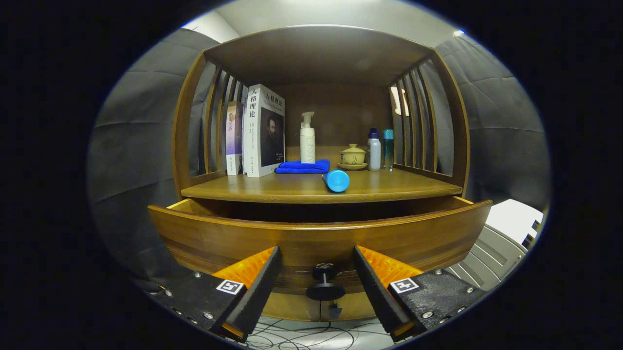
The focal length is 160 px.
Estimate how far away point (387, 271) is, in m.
0.09
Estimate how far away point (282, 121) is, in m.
0.47
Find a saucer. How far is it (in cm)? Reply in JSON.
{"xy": [353, 167], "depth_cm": 43.8}
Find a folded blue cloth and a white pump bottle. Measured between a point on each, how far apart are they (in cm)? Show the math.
Folded blue cloth: at (302, 167), depth ≈ 41.3 cm
White pump bottle: at (307, 138), depth ≈ 44.2 cm
Gap across the image ≈ 10.1 cm
Depth gap = 44.2 - 41.3 = 2.9 cm
Total distance = √(gap across the image² + depth gap²) = √(10.1² + 2.9²) = 10.5 cm
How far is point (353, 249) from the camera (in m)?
0.14
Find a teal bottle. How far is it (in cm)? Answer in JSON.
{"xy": [388, 146], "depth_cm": 45.2}
